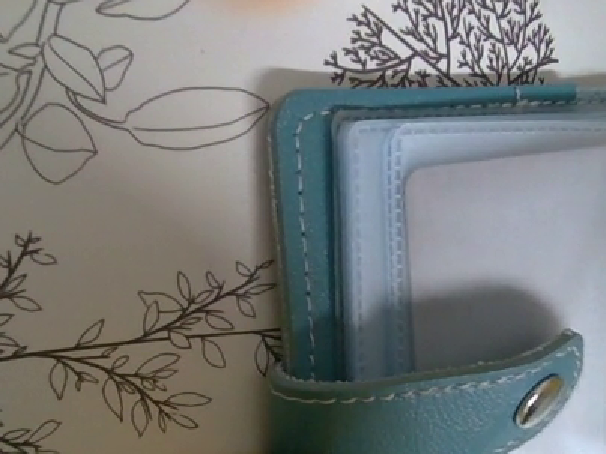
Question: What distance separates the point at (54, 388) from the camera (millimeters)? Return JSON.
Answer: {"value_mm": 76}

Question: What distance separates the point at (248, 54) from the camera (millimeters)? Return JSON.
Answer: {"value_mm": 84}

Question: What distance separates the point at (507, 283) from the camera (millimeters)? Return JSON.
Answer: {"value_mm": 98}

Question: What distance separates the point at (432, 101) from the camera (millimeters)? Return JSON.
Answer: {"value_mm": 95}

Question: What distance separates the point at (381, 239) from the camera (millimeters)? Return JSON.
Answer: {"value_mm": 89}

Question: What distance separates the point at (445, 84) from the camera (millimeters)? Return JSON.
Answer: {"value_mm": 99}

